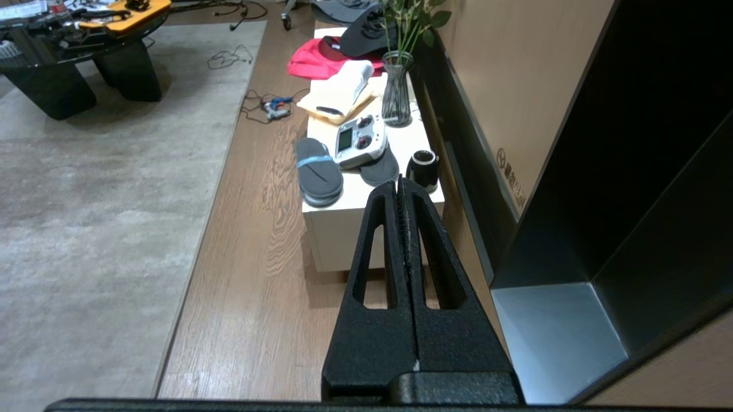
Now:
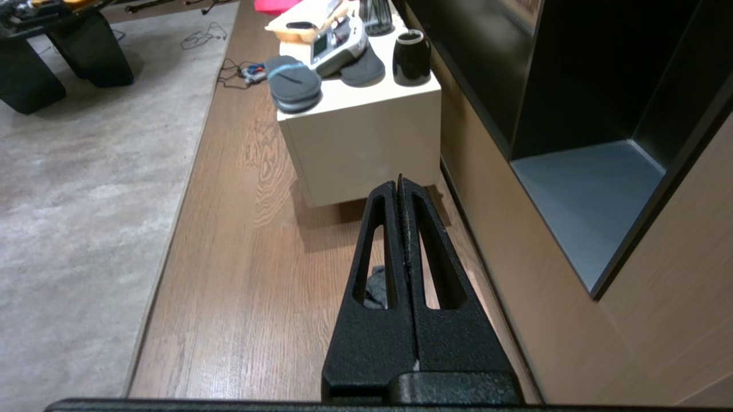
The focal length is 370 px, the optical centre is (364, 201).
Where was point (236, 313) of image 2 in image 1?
[245, 359]
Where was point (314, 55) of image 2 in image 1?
[338, 147]
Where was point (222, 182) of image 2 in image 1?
[239, 223]
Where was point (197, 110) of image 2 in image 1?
[220, 141]
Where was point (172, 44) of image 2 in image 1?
[199, 61]
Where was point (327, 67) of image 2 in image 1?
[350, 163]
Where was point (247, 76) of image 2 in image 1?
[269, 112]
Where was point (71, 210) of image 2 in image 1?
[100, 232]
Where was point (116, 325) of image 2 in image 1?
[139, 356]
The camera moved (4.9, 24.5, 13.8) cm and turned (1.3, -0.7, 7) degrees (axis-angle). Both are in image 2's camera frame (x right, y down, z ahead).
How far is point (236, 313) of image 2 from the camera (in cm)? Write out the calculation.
In image 1: (245, 359)
Lens distortion: small
Without the rotation = (245, 359) rotated by (-1.3, 0.7, -7) degrees = (270, 382)
Shift in y = 382 - 313 = 69 px
Pixels from centre = 382 - 201 = 181 px
Depth = (focal length · move down - pixels from centre · move ahead) / shift = (370 · 24.5 - 181 · 13.8) / 69 = (9065 - 2497.8) / 69 = 6567.2 / 69 = 95.2 cm
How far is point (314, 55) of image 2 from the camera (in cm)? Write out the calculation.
In image 1: (338, 147)
Lens distortion: small
Without the rotation = (338, 147) rotated by (-1.3, 0.7, -7) degrees = (337, 159)
Shift in y = 159 - 55 = 104 px
Pixels from centre = 159 - 201 = -42 px
Depth = (focal length · move down - pixels from centre · move ahead) / shift = (370 · 24.5 - (-42) · 13.8) / 104 = (9065 - (-579.6)) / 104 = 9644.6 / 104 = 92.7 cm
